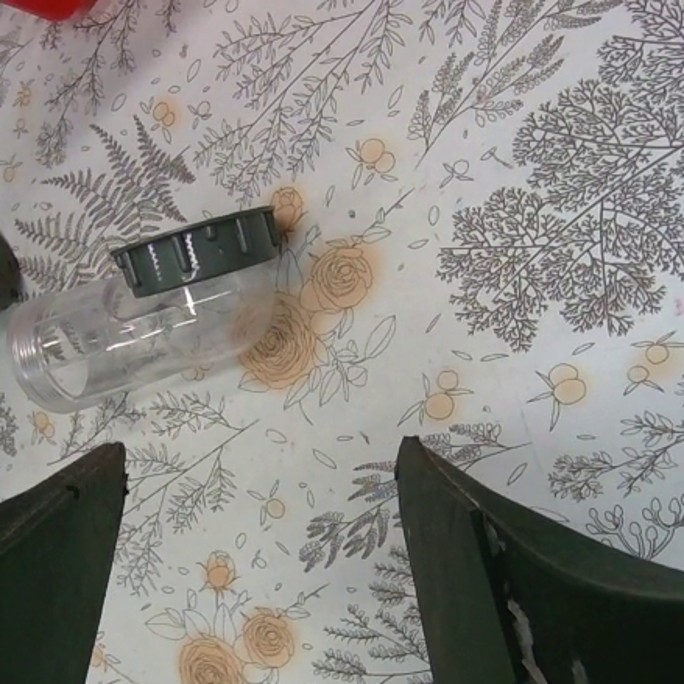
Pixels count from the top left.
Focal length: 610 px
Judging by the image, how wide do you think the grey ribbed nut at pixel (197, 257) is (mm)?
20 mm.
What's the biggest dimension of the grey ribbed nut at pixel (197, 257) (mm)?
63 mm.
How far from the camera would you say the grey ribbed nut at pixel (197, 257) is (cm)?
22.1 cm.
